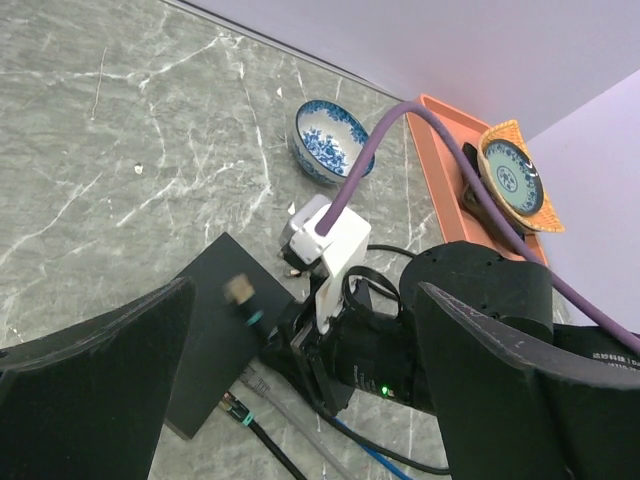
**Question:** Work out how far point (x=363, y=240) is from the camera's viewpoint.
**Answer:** 249 millimetres

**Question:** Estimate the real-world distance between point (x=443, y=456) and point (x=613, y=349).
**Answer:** 305 millimetres

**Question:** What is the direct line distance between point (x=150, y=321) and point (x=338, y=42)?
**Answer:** 632 millimetres

